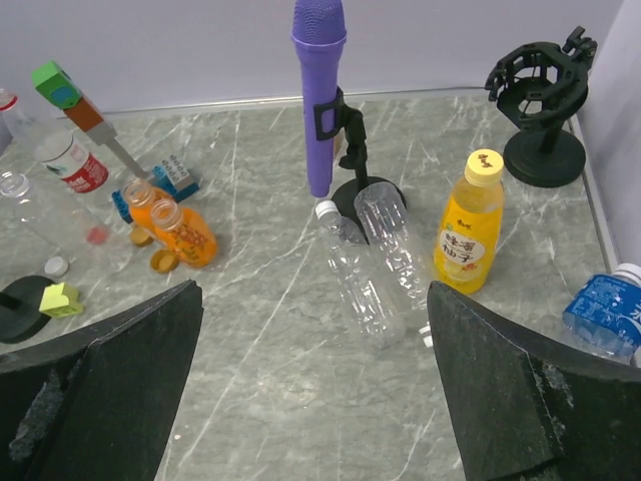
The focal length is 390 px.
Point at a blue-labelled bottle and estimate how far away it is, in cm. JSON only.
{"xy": [604, 312], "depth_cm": 41.4}
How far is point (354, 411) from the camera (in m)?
0.45
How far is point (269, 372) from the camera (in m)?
0.49
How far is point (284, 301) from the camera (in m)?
0.54
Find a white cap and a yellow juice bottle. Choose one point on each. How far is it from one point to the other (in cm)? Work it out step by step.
White cap: at (327, 208), depth ≈ 54.8 cm
Yellow juice bottle: at (467, 235), depth ≈ 38.6 cm
Offset across the image ≈ 14.4 cm
Depth offset = 54.8 - 38.6 = 16.2 cm
Straight-line distance = √(offset across the image² + depth offset²) = √(14.4² + 16.2²) = 21.7 cm
